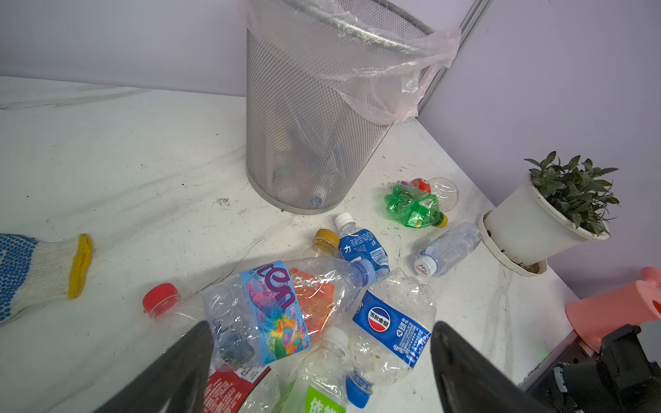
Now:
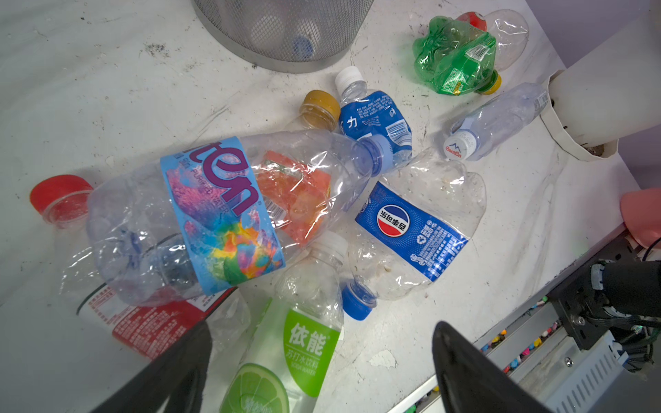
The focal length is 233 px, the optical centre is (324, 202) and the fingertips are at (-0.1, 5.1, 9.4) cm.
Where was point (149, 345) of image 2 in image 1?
[216, 406]
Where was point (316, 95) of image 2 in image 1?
[323, 232]
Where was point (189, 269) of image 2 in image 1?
[256, 343]
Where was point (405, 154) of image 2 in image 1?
[384, 271]
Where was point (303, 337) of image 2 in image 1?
[319, 410]
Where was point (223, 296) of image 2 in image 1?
[264, 373]
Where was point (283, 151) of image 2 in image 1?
[308, 270]
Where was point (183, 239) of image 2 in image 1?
[256, 322]
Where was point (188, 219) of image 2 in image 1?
[258, 310]
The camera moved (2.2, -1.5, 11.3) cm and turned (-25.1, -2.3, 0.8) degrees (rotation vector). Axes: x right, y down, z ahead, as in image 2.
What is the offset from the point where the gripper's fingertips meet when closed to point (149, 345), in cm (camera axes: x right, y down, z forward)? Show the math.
In image 1: (216, 406)
Lens distortion: small
Corrected for the turn = (216, 406) rotated by (25.1, 2.3, -0.8) degrees = (251, 269)
Disparity in x = 251 - 149 = 102 px
Pixels from centre = 251 - 324 = -73 px
Depth = (focal length * move right - pixels from centre * move ahead) / disparity = (233 * 2.2 - (-73) * 11.3) / 102 = (512.6 - (-824.9)) / 102 = 1337.5 / 102 = 13.1 cm
Right of the camera ~ -9.9 cm
Down from the camera ~ 7.5 cm
From the fingertips = (right, down, depth) - fingertips = (-9.9, 7.5, 13.1) - (-0.1, 5.1, 9.4) = (-9.8, 2.4, 3.7) cm
If I closed now, would that point be between the fingertips? no
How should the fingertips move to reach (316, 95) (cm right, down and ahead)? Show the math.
In image 1: (323, 232)
Lens distortion: small, but non-square pixels can throw off triangulation
Depth ~ 22.6 cm
Right of the camera ~ -0.8 cm
Down from the camera ~ -9.7 cm
From the fingertips = (right, down, depth) - fingertips = (-0.8, -9.7, 22.6) - (-0.1, 5.1, 9.4) = (-0.7, -14.8, 13.2) cm
If I closed now, would that point be between the fingertips? no
